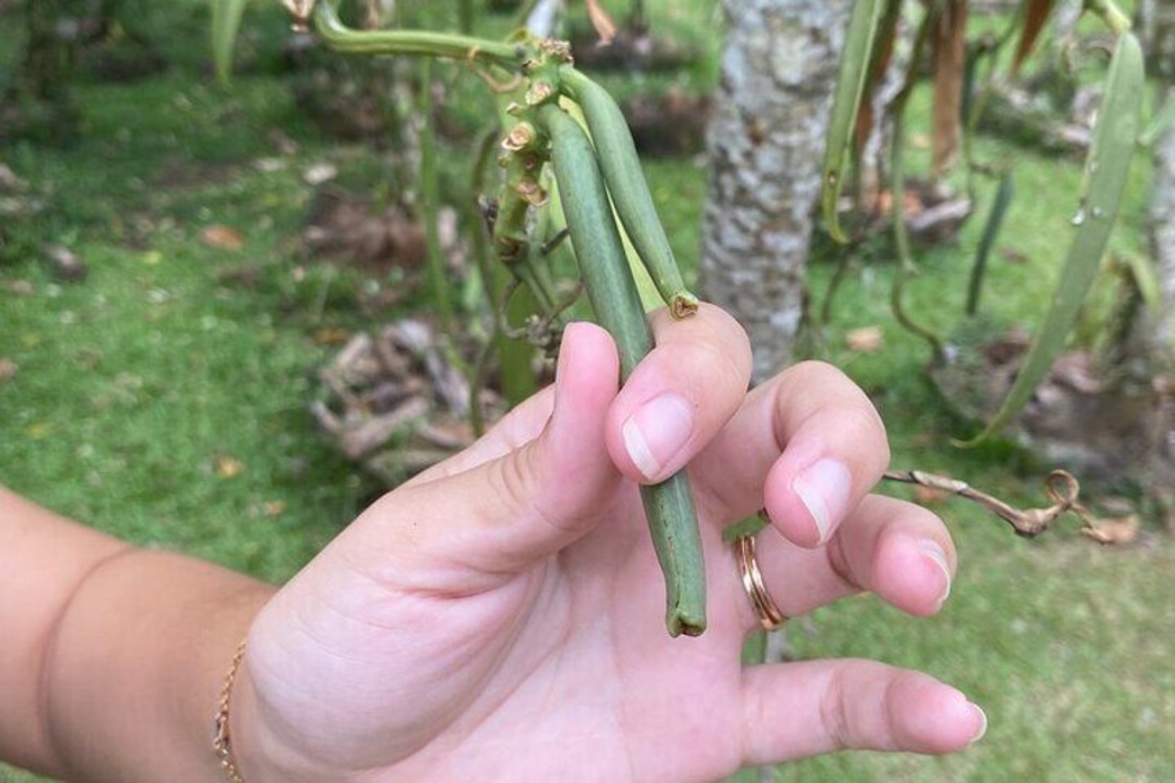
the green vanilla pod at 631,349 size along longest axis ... 11.3cm.
